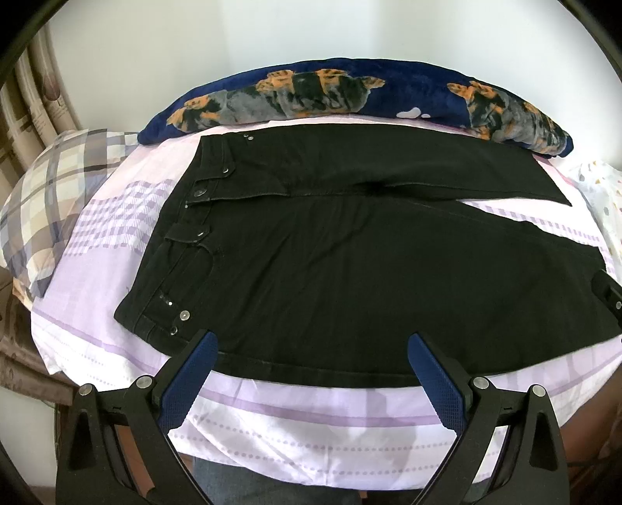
**Is the lilac bed sheet at (x=271, y=419) less than 7cm out from the lens? Reply YES or NO.**
NO

**How far back from the lens is the spot at (x=385, y=445)? Measure in centimetres. Just the number.**
13.9

**Pick the farther one: the spot at (x=364, y=92) or the spot at (x=364, y=286).**
spot at (x=364, y=92)

**How do the spot at (x=238, y=252) and the spot at (x=148, y=206) compare, which is closer to the camera?**
spot at (x=238, y=252)

